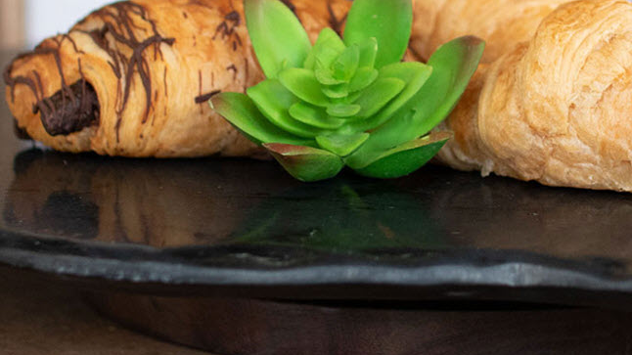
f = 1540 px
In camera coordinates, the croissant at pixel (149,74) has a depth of 21.6 inches.
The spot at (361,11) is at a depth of 20.4 inches.
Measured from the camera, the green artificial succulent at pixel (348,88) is 19.5 inches away.
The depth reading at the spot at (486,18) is 22.4 inches.
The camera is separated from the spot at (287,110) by 19.7 inches.
